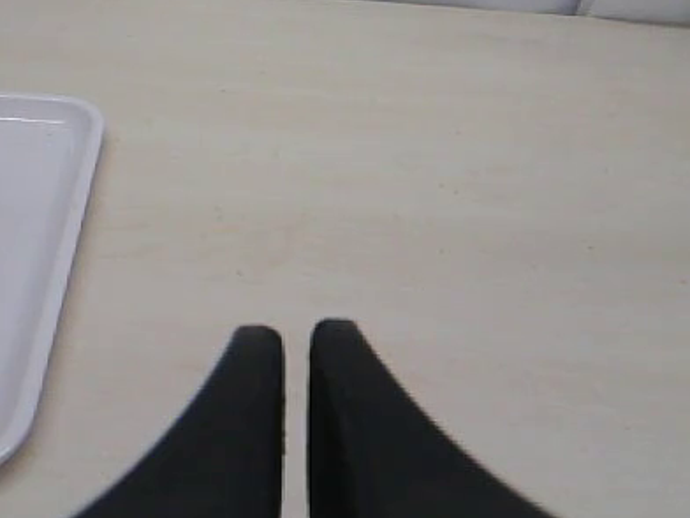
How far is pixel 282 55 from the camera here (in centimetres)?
59.7

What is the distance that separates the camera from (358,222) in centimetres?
45.8

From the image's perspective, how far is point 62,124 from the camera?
487 mm

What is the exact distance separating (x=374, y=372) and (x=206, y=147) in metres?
0.410

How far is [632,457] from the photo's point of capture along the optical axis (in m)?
0.367

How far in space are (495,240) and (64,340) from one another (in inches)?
8.81

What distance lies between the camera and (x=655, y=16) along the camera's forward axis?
2.318ft

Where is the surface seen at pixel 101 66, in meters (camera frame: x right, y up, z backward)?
(-0.161, 0.127, -0.556)

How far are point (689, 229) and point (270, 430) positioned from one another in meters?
0.449

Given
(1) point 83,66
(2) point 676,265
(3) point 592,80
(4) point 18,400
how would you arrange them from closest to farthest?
(4) point 18,400, (2) point 676,265, (1) point 83,66, (3) point 592,80

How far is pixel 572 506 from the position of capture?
1.132 ft

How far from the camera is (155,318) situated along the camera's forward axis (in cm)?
38.6

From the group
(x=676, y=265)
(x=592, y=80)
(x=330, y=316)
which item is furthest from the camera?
(x=592, y=80)

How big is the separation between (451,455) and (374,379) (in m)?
0.017

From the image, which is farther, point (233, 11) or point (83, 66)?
point (233, 11)

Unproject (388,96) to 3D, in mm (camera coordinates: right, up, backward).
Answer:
(29, 107, -570)

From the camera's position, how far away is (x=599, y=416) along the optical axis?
14.97 inches

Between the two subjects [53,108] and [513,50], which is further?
[513,50]

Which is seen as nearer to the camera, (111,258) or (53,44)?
(111,258)

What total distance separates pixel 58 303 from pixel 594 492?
228 millimetres

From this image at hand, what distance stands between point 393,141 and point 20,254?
0.759 ft

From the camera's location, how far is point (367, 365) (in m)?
0.103

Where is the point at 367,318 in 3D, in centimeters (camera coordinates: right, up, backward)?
(1.0, -2.7, -40.5)
